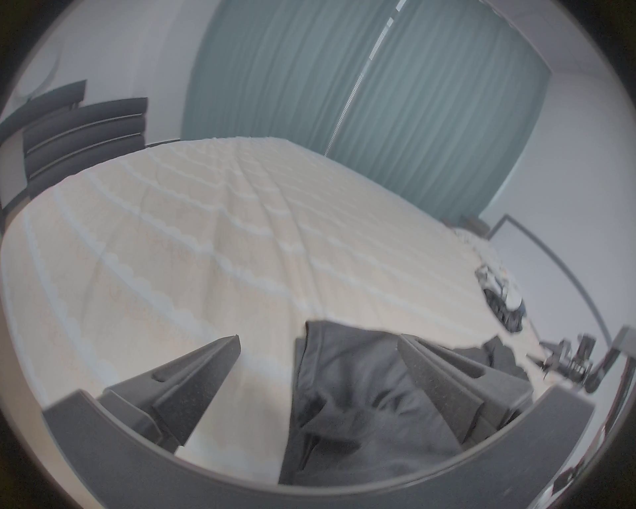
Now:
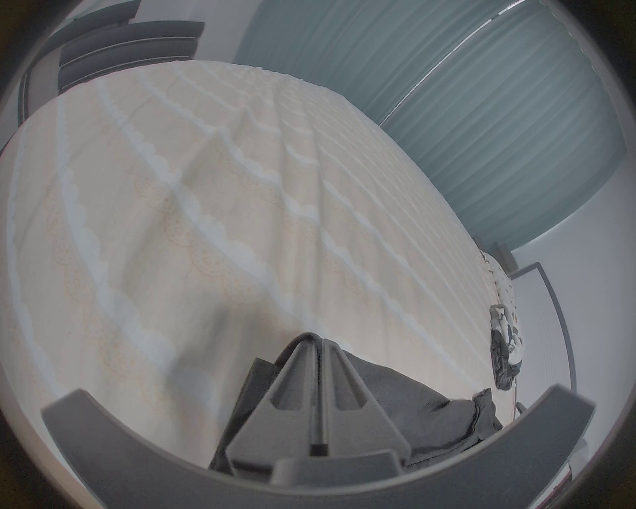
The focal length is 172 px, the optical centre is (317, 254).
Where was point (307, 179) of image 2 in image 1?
[288, 226]
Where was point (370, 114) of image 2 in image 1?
[316, 146]
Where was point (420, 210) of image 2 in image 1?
[379, 217]
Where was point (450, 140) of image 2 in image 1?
[390, 145]
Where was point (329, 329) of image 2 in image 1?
[334, 313]
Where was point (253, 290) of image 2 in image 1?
[281, 301]
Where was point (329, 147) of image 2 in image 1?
[293, 195]
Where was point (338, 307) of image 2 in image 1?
[335, 299]
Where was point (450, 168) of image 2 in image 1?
[398, 169]
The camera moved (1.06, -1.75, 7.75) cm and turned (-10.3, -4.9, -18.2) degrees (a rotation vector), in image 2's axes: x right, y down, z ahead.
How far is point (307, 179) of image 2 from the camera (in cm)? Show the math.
In image 1: (288, 226)
Lens distortion: small
Without the rotation = (288, 226) rotated by (10.3, 4.9, 18.2) degrees = (317, 188)
Disparity in x = 317 - 307 = 10 px
Pixels from centre = 317 - 317 = 0 px
Depth = (focal length · move right - pixels from centre · move ahead) / disparity = (172 · 1.06 - 0 · 7.75) / 10 = (182.32 - 0) / 10 = 182.32 / 10 = 18.2 cm
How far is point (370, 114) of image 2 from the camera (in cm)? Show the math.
In image 1: (316, 146)
Lens distortion: too large to triangulate
Depth by eye ≈ 106.1 cm
